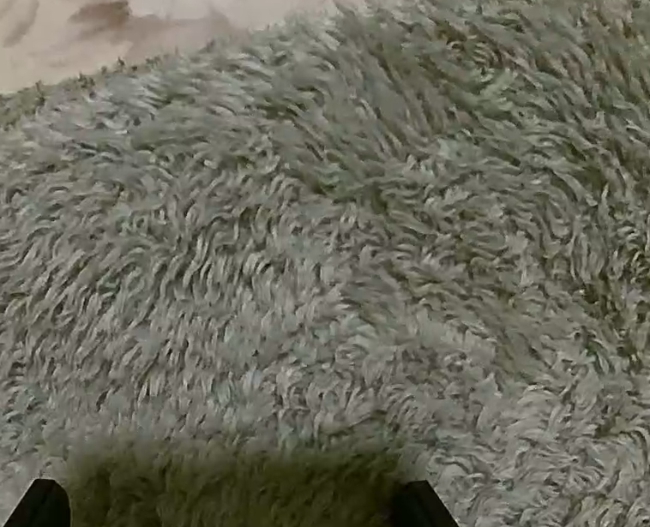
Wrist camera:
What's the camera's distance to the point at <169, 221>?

3.6 inches

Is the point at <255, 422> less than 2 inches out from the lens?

No

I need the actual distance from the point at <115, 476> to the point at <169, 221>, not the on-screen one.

2.0 inches

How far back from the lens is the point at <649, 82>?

3.4 inches

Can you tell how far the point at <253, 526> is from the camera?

3.6 inches

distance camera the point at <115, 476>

3.7 inches

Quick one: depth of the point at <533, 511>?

3.4 inches

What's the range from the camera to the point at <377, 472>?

3.6 inches

